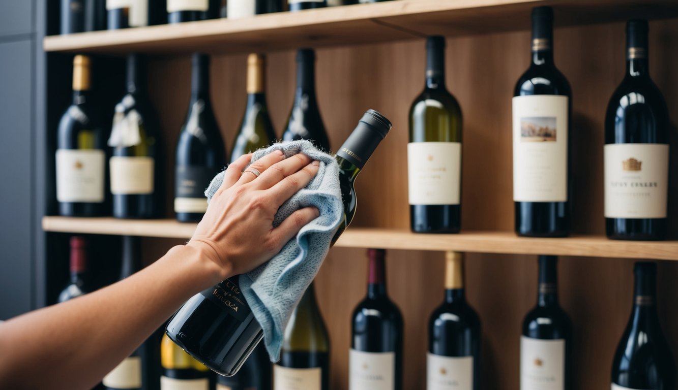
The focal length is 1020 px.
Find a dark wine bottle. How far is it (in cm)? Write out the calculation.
Pixel: (238, 325)
Edge pixels: (194, 355), (387, 120)
Apparent size = sqrt((387 - 194)**2 + (355 - 120)**2) = 304 px
True size ~ 30.3 cm
Depth = focal length * true size / apparent size = 1020 * 30.3 / 304 = 101.7 cm
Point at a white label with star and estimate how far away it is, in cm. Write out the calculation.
Pixel: (434, 172)
Edge pixels: (434, 142), (435, 204)
Apparent size = sqrt((435 - 434)**2 + (204 - 142)**2) = 62 px
True size ~ 7.9 cm
Depth = focal length * true size / apparent size = 1020 * 7.9 / 62 = 130.0 cm
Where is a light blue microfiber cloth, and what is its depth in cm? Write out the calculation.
Pixel: (298, 252)
Edge pixels: (272, 359), (319, 150)
Apparent size = sqrt((319 - 272)**2 + (359 - 150)**2) = 214 px
True size ~ 21.0 cm
Depth = focal length * true size / apparent size = 1020 * 21.0 / 214 = 100.1 cm
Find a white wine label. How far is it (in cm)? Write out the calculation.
Pixel: (540, 148)
Edge pixels: (539, 200), (540, 95)
Apparent size = sqrt((540 - 539)**2 + (200 - 95)**2) = 105 px
True size ~ 12.8 cm
Depth = focal length * true size / apparent size = 1020 * 12.8 / 105 = 124.3 cm
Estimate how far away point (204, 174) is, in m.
1.482
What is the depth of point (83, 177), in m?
1.534
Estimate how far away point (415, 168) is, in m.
1.311
